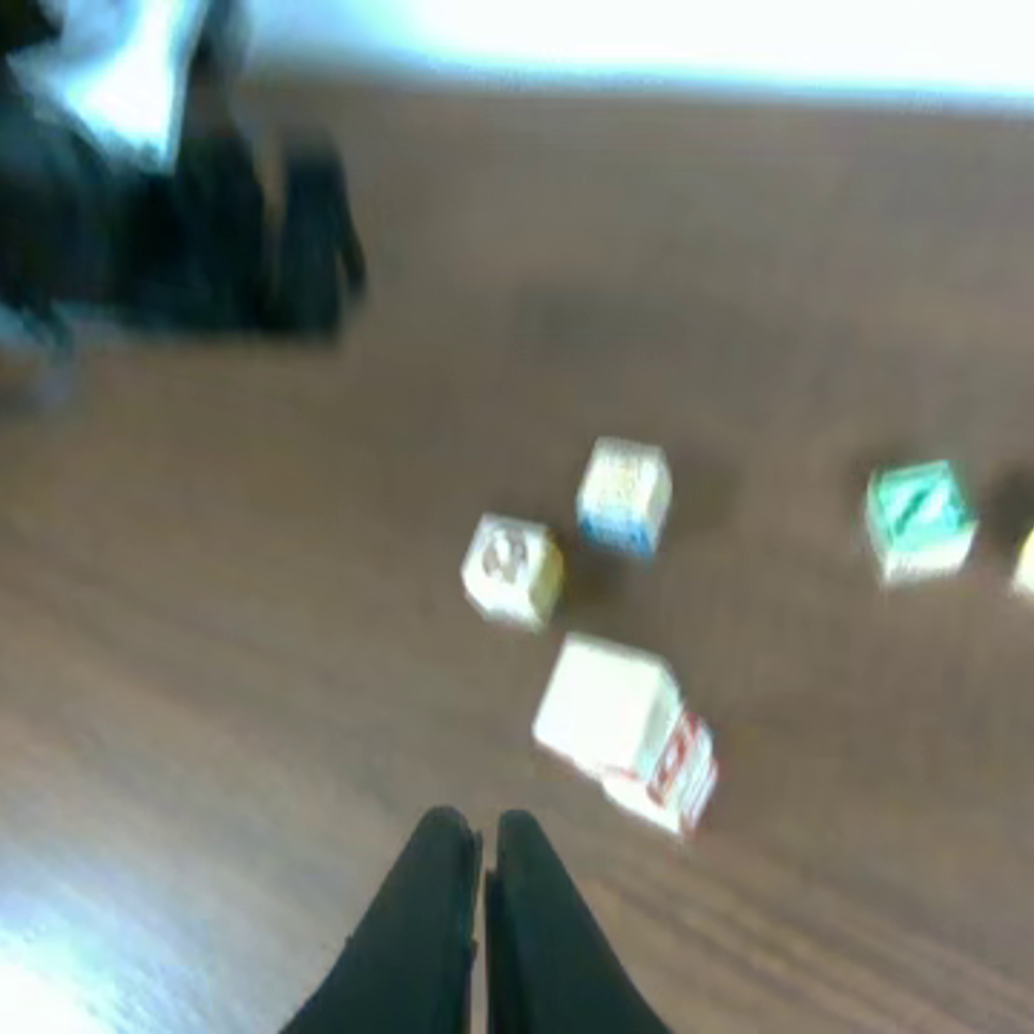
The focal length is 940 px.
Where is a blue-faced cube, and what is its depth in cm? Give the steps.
Pixel: (627, 492)
Edge pixels: (581, 483), (667, 507)
Size in pixels = √((667 − 581)² + (507 − 483)²) = 89 px
True size ≈ 3.8 cm
Distance = focal length × true size / size in pixels = 940 × 3.8 / 89 = 40.1 cm
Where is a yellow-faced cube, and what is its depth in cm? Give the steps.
Pixel: (512, 564)
Edge pixels: (501, 618), (525, 523)
Size in pixels = √((525 − 501)² + (618 − 523)²) = 98 px
True size ≈ 4.2 cm
Distance = focal length × true size / size in pixels = 940 × 4.2 / 98 = 40.3 cm
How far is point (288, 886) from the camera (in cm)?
39.7
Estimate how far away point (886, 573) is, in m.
0.371
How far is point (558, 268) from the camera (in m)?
0.505
